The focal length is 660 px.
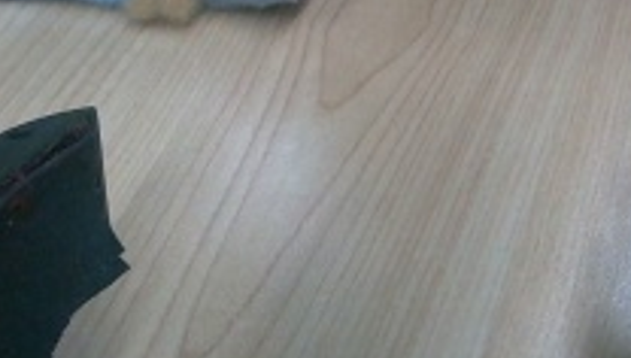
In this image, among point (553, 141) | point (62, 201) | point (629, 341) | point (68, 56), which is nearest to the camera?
point (62, 201)

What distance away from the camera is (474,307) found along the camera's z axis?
118 millimetres

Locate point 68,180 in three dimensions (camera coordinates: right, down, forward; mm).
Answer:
(-30, 0, 82)

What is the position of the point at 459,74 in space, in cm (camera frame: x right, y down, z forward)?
(3.2, -2.4, 14.5)

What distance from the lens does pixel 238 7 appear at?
166 mm

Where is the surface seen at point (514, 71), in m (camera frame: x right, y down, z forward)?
(0.044, -0.024, 0.143)

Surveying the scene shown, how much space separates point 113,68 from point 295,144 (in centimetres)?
5.3

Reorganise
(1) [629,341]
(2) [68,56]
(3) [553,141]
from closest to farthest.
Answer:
(1) [629,341] → (3) [553,141] → (2) [68,56]

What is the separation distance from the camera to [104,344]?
12.5 cm

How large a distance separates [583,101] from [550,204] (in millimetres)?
27

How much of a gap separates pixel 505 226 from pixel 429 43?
1.93 inches

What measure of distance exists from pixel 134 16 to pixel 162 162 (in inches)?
1.82

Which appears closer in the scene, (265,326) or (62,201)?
(62,201)

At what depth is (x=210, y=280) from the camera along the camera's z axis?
0.420 ft

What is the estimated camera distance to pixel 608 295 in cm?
11.6

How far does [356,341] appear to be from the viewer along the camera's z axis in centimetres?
11.8

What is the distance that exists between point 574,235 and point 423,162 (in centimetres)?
3.2

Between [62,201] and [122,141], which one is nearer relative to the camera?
[62,201]

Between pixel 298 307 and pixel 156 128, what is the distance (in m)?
0.054

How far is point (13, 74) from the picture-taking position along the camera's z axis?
16.5cm

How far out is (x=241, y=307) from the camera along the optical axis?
12.4 cm

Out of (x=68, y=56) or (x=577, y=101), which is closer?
(x=577, y=101)

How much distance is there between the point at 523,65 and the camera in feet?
0.473
